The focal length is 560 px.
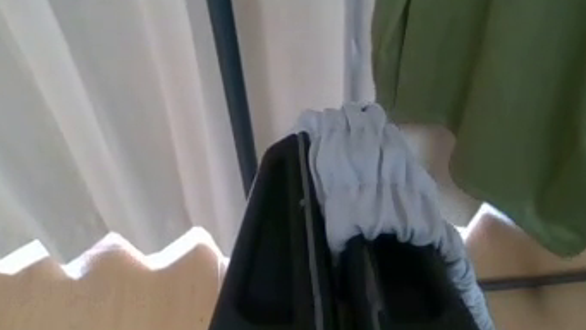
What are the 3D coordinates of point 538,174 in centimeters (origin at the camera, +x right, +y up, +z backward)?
(27.5, -1.0, -64.1)

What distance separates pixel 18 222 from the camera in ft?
3.458

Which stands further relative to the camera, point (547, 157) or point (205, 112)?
point (205, 112)

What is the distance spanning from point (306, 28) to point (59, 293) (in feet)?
2.474

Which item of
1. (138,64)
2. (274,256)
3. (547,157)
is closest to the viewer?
(274,256)

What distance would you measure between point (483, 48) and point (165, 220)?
0.716 m

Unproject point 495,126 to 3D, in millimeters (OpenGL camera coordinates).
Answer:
(225, 44, -636)

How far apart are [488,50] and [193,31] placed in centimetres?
37.4

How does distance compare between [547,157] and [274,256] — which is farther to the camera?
[547,157]

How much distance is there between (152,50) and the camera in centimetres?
81.2

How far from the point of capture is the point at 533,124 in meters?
0.602

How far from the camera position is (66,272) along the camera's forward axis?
3.767 ft

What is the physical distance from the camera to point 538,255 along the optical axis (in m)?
1.090

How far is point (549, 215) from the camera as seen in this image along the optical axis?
26.35 inches

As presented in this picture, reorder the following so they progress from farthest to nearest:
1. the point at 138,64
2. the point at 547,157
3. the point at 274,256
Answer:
the point at 138,64, the point at 547,157, the point at 274,256

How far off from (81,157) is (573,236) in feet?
2.489

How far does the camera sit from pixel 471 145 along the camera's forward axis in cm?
67.7

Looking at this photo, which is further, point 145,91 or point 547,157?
point 145,91

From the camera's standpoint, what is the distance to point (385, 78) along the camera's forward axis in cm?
74.7

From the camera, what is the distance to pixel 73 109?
857 millimetres

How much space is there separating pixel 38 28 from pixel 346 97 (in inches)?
16.89

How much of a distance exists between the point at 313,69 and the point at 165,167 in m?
0.349

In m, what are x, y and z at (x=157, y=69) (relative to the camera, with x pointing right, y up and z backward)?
(-0.205, 0.144, -0.842)
